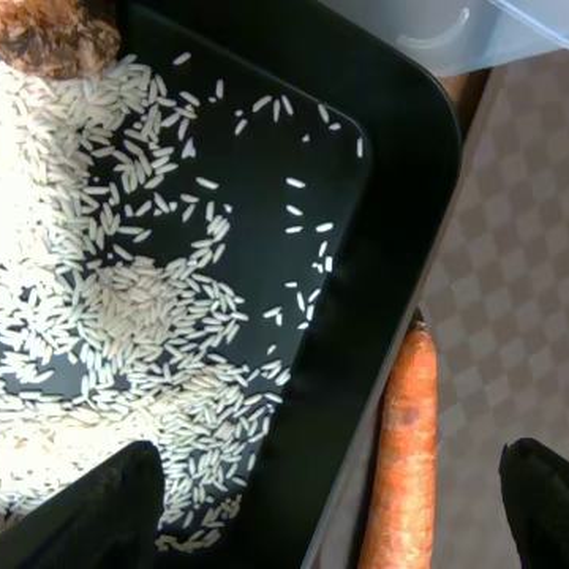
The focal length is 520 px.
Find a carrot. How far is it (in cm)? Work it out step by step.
Location: (402, 508)
Endpoints: (380, 444), (435, 452)
Size in pixels = √((435 − 380)² + (452 − 444)²) = 56 px
True size ≈ 2.0 cm
Depth = focal length × true size / size in pixels = 520 × 2.0 / 56 = 18.6 cm
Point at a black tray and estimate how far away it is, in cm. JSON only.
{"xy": [293, 40], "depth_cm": 14.4}
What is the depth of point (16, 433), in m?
0.153
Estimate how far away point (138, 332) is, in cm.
16.1
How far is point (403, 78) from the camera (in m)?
0.144
